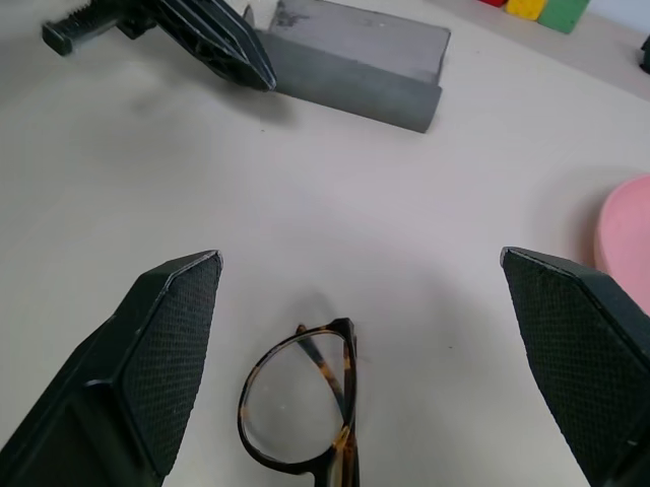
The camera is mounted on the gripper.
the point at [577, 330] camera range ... 72 mm
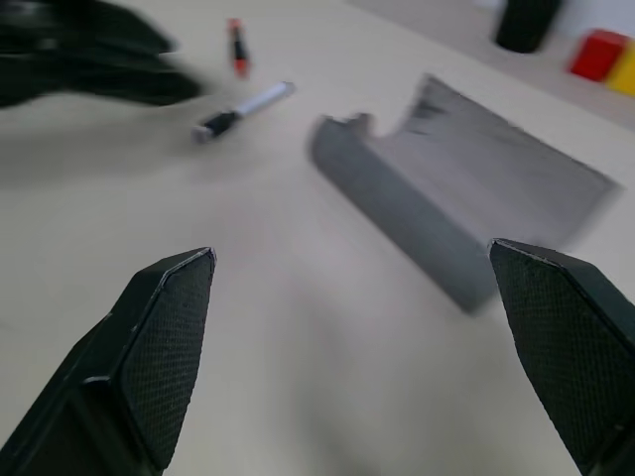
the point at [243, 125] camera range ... 310 mm
